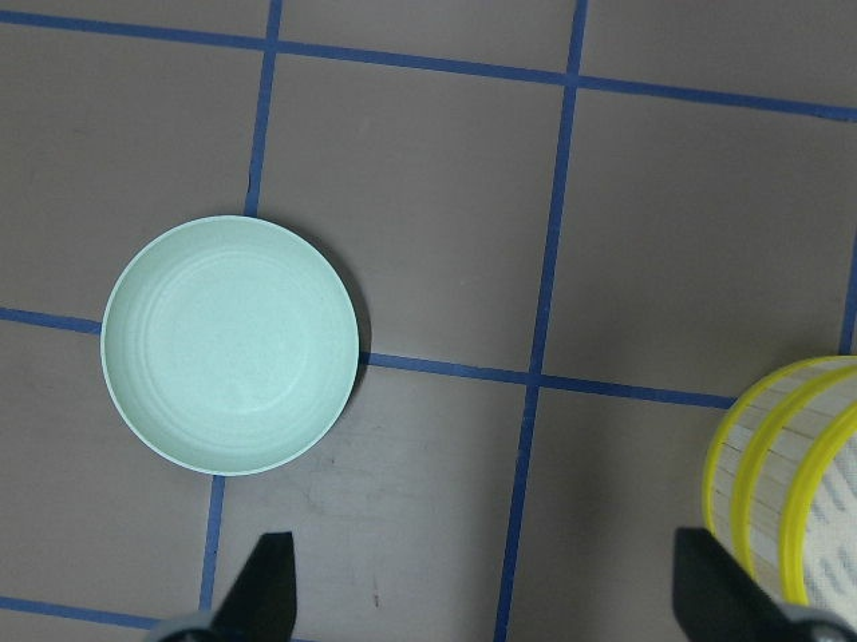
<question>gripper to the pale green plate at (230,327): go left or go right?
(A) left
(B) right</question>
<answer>A</answer>
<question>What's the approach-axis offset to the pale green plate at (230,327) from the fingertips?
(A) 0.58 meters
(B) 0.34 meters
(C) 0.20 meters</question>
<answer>B</answer>
